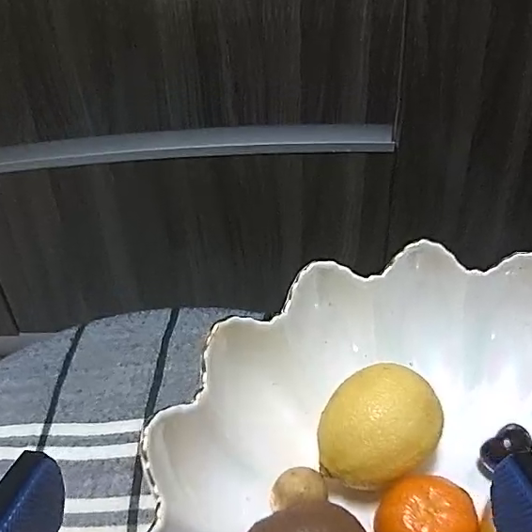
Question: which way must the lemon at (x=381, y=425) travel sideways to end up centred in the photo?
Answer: Left.

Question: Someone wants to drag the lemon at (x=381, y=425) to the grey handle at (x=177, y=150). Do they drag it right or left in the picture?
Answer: Left.

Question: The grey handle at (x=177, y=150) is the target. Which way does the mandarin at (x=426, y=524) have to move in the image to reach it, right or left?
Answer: Left.

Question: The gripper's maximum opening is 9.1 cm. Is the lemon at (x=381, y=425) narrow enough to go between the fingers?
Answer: Yes.

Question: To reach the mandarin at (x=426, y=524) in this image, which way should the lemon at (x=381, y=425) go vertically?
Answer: Down.

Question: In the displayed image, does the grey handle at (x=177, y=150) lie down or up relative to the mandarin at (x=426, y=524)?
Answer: Up.

